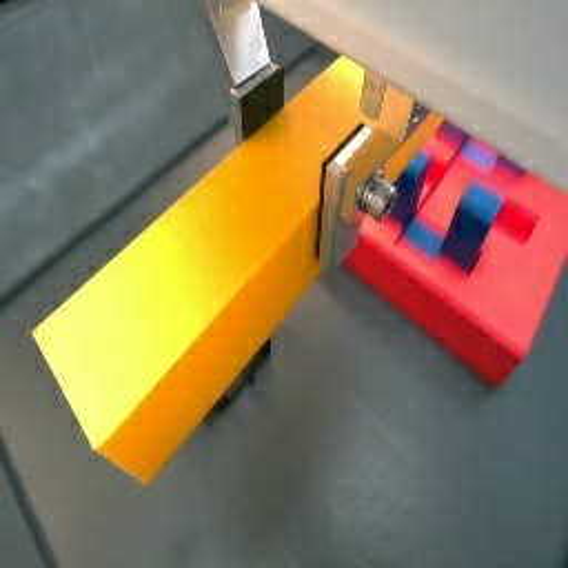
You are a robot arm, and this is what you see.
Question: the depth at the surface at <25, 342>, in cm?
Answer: 38.3 centimetres, roughly.

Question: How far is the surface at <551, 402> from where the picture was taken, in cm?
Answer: Approximately 32.8 centimetres.

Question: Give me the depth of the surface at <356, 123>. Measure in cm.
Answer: Maybe 14.8 centimetres.

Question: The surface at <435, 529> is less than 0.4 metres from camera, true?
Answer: Yes

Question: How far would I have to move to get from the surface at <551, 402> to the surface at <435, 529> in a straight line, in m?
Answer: It's about 0.152 metres.

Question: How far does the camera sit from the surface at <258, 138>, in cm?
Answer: The surface at <258, 138> sits about 14.7 centimetres away.

